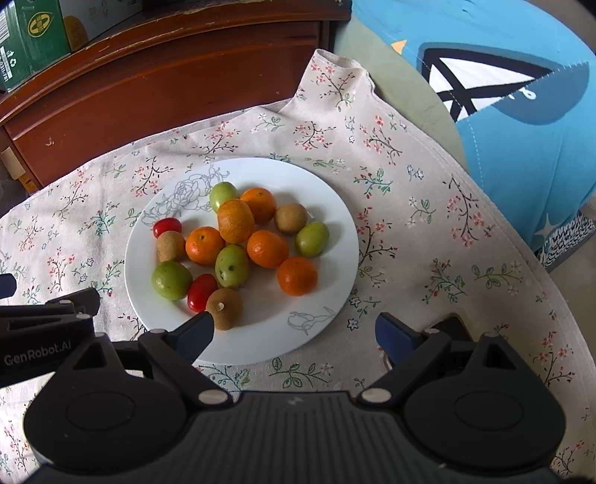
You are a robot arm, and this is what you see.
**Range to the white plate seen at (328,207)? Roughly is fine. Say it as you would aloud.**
twenty-five centimetres

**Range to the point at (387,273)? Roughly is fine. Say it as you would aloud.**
twenty-two centimetres

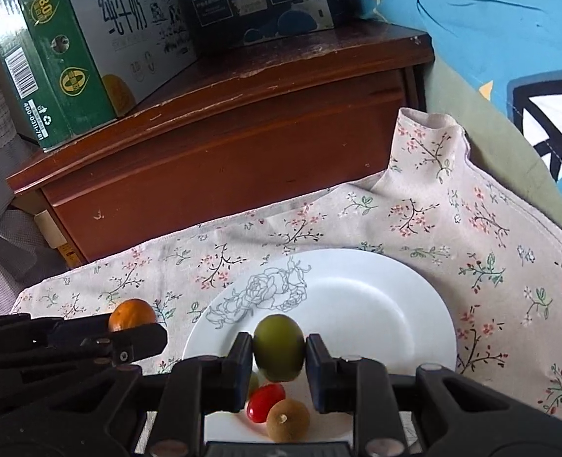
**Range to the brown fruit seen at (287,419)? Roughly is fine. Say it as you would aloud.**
nineteen centimetres

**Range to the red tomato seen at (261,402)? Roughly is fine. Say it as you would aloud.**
twenty-two centimetres

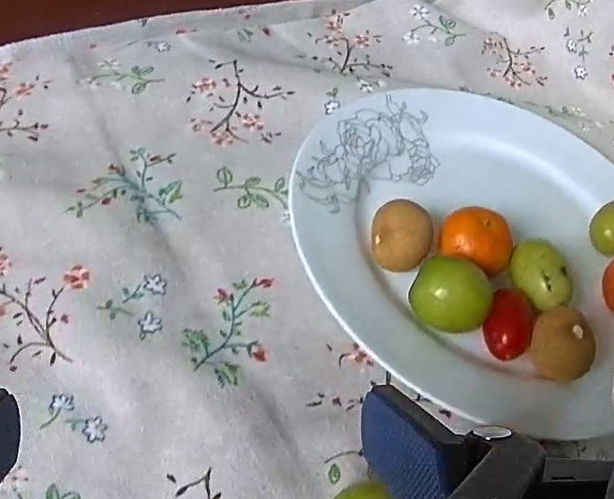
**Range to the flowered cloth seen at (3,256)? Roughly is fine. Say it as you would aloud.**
twenty-six centimetres

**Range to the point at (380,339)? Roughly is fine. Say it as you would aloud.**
twenty-five centimetres

